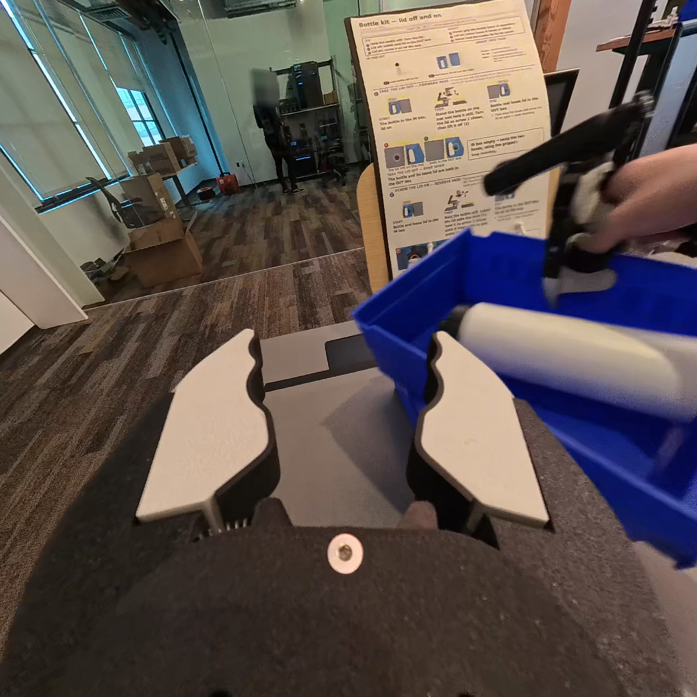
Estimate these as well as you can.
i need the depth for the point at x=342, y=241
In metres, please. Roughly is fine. 3.20 metres
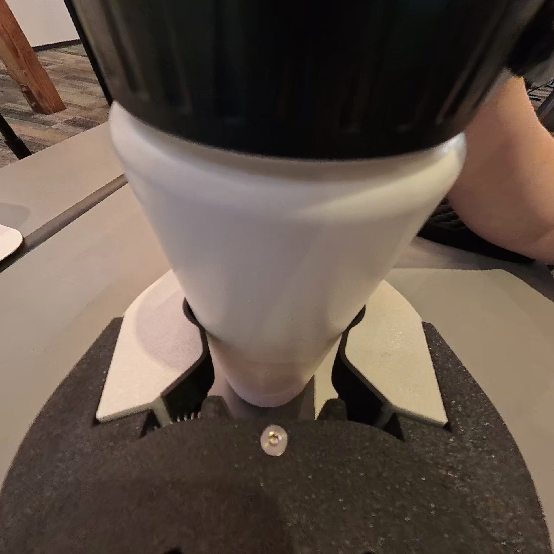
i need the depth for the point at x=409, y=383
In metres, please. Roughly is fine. 0.07 metres
